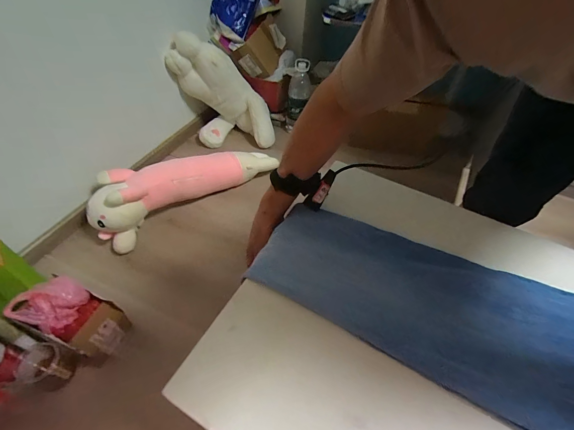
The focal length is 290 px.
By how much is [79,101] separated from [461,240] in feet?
4.34

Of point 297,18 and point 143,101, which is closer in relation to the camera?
point 143,101

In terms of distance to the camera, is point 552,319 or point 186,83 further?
point 186,83

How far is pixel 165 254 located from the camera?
967mm

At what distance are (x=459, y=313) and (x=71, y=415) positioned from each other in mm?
858

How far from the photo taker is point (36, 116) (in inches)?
41.94

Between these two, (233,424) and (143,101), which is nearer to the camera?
(233,424)

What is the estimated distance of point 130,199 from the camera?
90.0cm

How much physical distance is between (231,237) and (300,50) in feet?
4.00

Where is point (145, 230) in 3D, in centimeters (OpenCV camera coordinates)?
(-49.6, 5.5, 102.8)

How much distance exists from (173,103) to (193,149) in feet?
0.73

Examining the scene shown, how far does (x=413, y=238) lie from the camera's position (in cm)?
56.1

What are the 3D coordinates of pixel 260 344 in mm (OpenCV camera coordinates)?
(-34, 165, 373)

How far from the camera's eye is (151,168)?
979 mm

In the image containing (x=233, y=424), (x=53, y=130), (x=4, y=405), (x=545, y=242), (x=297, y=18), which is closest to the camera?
(x=233, y=424)

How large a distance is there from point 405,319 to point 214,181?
86.0cm

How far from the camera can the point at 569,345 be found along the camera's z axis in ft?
1.19

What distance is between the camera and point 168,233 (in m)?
1.02

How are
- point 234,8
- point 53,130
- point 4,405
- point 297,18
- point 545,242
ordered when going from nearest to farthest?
point 545,242, point 4,405, point 53,130, point 234,8, point 297,18

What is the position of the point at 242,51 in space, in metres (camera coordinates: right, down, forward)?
(-0.214, -0.776, 1.396)

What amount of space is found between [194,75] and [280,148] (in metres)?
0.48

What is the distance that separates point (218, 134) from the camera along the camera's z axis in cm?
137.4

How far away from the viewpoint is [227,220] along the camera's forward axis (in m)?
1.07
